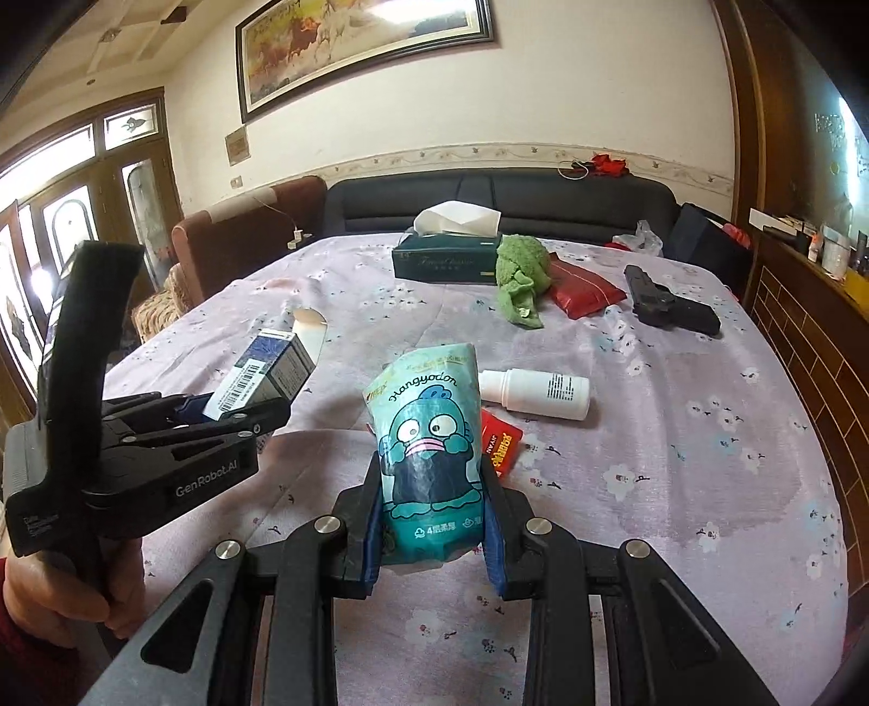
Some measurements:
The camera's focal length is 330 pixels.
In an upside-down mirrored copy of this picture, flipped only top to bottom, which half holds the blue-and-white box at column 266, row 380: left or right?
(A) left (B) right
A
Someone directly behind the camera, looking where it looks, wants to face the blue-and-white box at column 266, row 380. Should they turn left or right?
(A) left (B) right
A
